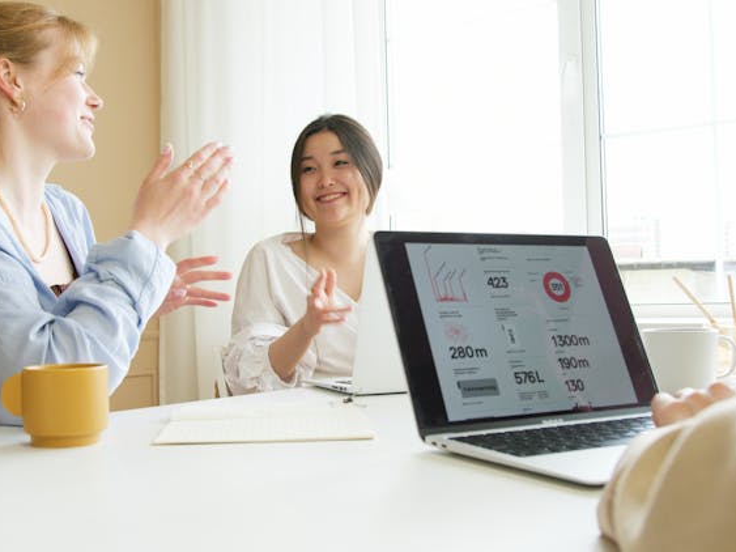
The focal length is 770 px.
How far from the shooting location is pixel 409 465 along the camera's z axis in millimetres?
722

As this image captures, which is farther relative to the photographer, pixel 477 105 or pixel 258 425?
pixel 477 105

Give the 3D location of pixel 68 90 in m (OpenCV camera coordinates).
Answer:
(-0.55, -0.34, 1.39)

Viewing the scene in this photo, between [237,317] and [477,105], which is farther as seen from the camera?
[477,105]

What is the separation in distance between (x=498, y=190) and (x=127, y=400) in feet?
5.96

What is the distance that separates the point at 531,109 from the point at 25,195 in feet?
6.17

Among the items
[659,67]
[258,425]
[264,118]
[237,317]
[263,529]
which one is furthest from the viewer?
[264,118]

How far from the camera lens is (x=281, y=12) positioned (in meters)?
3.06

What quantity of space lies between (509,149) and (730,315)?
93cm

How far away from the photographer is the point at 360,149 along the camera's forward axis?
87.3 inches

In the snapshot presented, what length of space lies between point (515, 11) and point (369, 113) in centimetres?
64

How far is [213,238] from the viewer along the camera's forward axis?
10.5 ft

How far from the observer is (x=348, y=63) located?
294 cm

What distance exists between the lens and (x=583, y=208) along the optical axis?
263 centimetres

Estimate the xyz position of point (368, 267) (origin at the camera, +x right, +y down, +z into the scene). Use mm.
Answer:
(0, -14, 1232)

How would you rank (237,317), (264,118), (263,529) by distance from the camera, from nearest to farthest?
(263,529), (237,317), (264,118)

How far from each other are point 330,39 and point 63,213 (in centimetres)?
162

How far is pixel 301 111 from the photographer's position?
3046 mm

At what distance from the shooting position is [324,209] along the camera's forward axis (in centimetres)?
220

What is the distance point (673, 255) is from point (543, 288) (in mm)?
1818

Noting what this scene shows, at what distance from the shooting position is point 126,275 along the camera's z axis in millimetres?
1145

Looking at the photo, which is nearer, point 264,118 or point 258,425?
point 258,425

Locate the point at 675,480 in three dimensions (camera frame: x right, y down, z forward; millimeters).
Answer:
(138, 92, 354)
